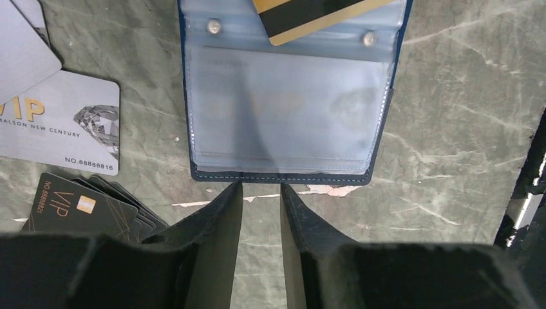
Between the black VIP card @ (73, 208) and the card holder @ (287, 102), the end effector is closest to the card holder.
Lining my fingers up with the white card @ (59, 119) takes a sideways move of 103 mm left.
Along the tool axis, the white card @ (59, 119) sits beyond the tool tip by 22 mm.
